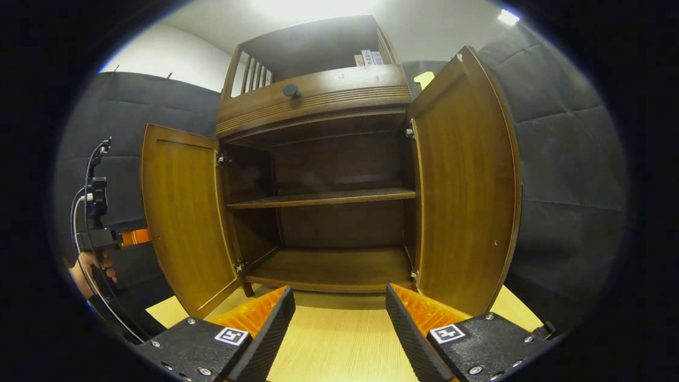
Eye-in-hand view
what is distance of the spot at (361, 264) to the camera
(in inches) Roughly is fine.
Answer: 24
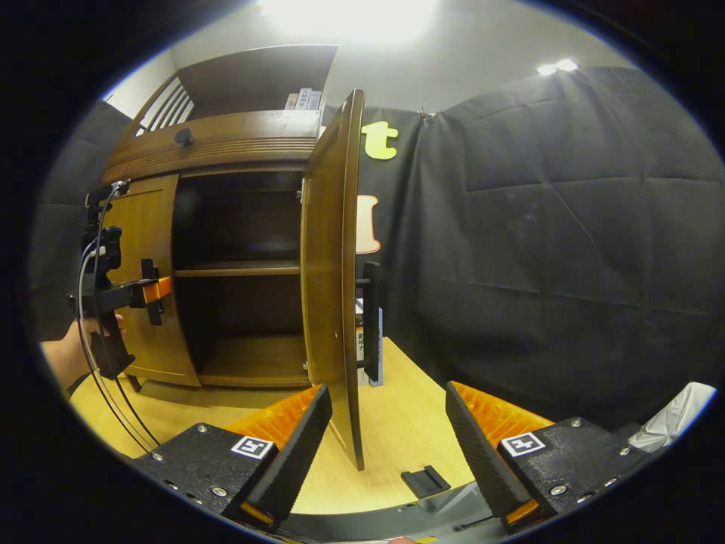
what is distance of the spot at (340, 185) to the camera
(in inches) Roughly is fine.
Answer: 7
